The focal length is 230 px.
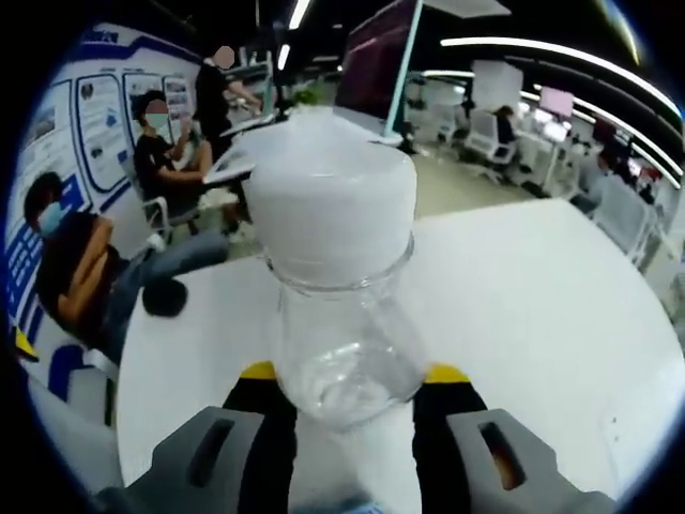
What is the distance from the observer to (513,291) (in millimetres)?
259

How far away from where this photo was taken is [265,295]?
0.881 ft

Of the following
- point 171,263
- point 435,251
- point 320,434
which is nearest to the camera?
point 320,434

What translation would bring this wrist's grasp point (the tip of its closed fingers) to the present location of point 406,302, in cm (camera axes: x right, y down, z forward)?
(5.0, -0.6, 13.0)

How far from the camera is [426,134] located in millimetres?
3427

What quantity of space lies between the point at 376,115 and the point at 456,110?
10.779 feet

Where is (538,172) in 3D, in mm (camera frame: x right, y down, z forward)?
(2570, -1218, 2190)

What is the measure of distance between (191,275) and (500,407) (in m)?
0.44

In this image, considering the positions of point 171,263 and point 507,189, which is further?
point 507,189

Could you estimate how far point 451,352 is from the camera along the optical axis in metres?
0.21

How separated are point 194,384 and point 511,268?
0.45m

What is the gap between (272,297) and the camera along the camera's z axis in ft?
0.87

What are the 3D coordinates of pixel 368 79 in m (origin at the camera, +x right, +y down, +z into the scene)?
(0.024, -0.289, 0.277)

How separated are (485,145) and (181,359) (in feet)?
9.87

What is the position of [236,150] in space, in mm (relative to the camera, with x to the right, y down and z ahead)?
(-192, -180, 304)

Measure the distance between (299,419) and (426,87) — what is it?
4.72 meters

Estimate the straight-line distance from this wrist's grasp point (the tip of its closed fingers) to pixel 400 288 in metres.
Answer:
0.15

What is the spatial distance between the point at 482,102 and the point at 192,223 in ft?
14.59

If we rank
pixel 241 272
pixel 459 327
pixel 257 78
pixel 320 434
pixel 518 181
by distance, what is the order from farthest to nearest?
pixel 257 78 → pixel 518 181 → pixel 241 272 → pixel 459 327 → pixel 320 434

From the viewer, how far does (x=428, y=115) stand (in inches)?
131.54

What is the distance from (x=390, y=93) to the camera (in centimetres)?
22.6

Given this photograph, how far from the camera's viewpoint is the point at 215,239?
0.72m

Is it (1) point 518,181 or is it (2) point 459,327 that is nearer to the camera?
(2) point 459,327

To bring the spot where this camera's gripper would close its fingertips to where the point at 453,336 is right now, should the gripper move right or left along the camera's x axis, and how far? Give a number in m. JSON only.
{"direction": "right", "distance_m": 0.096}

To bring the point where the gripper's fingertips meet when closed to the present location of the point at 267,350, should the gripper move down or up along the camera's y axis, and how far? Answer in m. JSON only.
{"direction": "down", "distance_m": 0.039}

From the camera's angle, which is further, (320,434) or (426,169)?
(426,169)

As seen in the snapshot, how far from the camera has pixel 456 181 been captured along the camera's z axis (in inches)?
93.57
